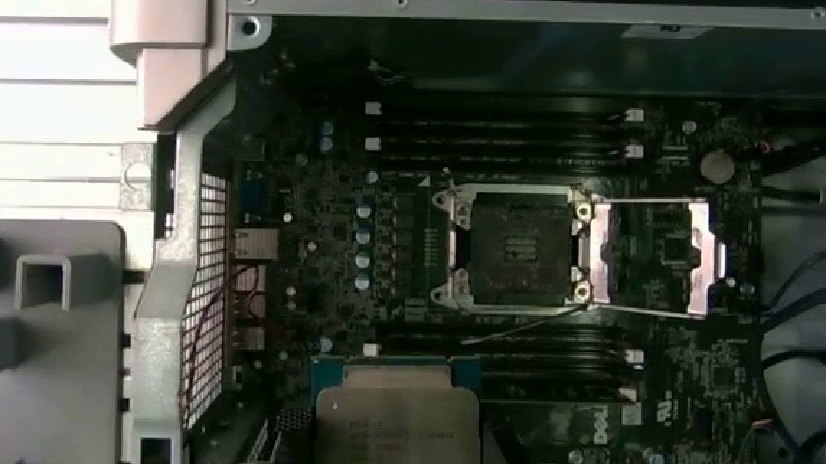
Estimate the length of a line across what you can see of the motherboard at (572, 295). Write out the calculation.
Physical size ≈ 30.1 cm
Endpoints: (240, 278), (760, 306)
Size in the image = √((760 - 240)² + (306 - 278)²) = 521 px
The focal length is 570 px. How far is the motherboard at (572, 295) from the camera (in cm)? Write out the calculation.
Distance from the camera = focal length · physical size / size in the image = 570 · 30.1 / 521 = 32.9 cm
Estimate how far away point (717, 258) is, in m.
0.280
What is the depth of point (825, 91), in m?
0.314
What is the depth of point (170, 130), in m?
0.201
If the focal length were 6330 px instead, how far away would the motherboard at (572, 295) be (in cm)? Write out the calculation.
Distance from the camera = focal length · physical size / size in the image = 6330 · 30.1 / 521 = 365.7 cm
